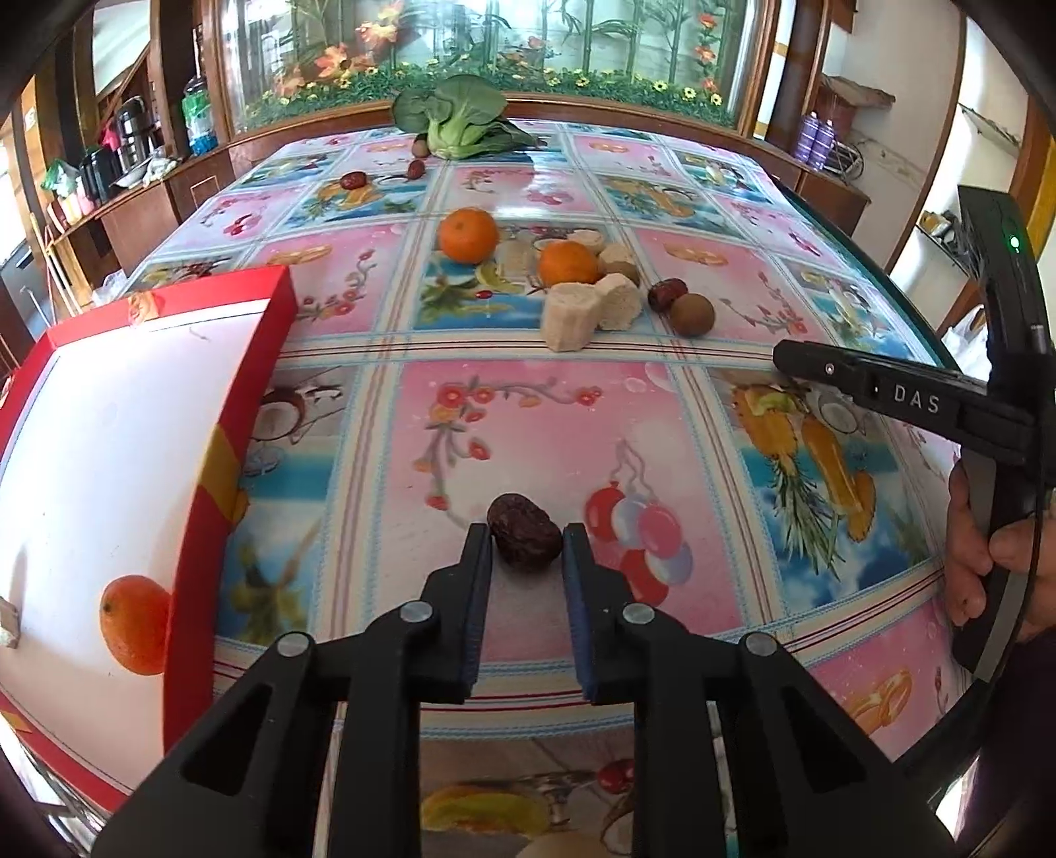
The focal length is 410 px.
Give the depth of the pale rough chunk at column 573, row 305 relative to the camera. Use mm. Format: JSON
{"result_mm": 169}

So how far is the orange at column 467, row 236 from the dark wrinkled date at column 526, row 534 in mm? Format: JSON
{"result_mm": 173}

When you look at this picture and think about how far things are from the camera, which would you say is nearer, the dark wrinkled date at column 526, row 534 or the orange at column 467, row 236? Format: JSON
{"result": "dark wrinkled date"}

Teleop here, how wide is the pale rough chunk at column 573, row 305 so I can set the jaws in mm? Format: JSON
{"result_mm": 26}

